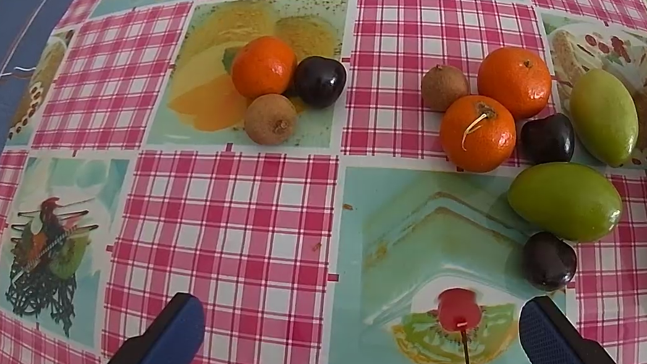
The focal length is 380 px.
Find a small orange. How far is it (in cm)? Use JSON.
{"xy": [477, 133], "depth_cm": 16.1}
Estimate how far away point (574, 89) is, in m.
0.179
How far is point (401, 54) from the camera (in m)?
0.214
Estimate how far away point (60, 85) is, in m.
0.228
